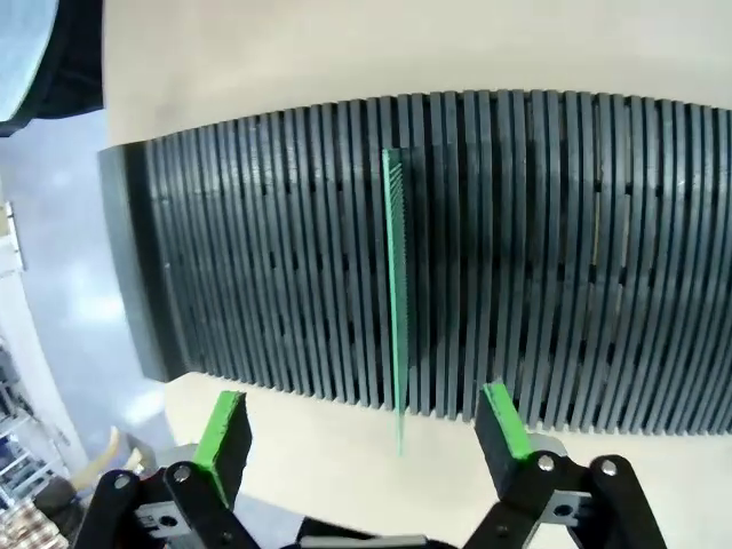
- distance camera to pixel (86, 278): 67.7 inches
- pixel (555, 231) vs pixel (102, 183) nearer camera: pixel (555, 231)
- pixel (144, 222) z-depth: 9.9 inches
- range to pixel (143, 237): 9.9 inches
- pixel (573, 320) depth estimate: 7.1 inches
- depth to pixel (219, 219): 9.3 inches
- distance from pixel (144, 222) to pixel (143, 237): 0.4 inches
